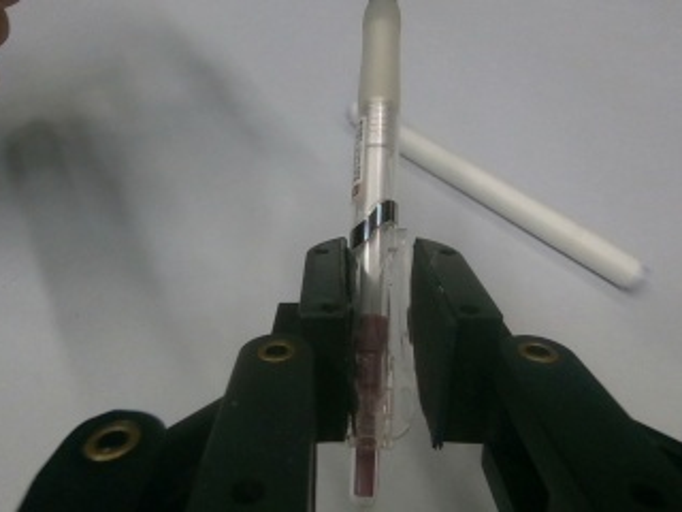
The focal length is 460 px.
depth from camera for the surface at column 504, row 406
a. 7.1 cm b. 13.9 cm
a.
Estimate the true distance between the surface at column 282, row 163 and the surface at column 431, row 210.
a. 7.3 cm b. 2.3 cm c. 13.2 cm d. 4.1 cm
a.
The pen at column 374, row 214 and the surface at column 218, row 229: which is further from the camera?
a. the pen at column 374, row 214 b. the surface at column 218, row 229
b.
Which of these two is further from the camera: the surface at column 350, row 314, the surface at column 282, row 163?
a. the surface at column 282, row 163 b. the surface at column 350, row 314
a.
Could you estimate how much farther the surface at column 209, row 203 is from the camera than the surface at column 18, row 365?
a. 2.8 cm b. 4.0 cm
b.
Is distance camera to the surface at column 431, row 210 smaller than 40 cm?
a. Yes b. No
a.
